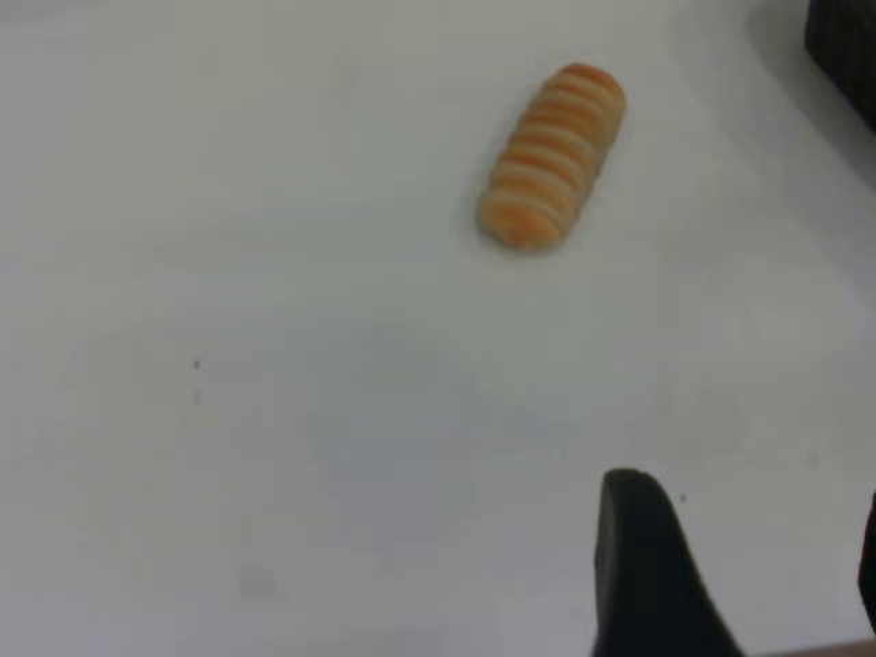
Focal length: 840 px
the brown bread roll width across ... 0.06m
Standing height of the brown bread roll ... 0.04m
